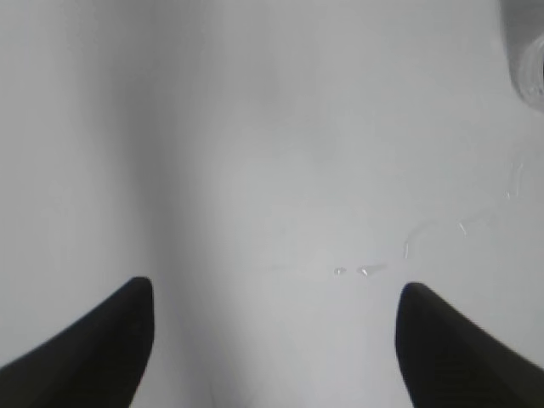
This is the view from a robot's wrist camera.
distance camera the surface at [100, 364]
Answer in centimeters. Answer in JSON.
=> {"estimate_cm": 8.8}
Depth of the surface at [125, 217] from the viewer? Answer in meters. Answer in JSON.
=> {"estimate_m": 0.353}
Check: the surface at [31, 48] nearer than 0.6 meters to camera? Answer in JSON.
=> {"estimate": true}
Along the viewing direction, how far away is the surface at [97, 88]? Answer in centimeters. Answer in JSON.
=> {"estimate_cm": 34.5}
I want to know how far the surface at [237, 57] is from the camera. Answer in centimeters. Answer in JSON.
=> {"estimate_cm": 32.9}
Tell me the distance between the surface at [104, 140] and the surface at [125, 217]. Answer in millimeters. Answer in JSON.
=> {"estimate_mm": 66}
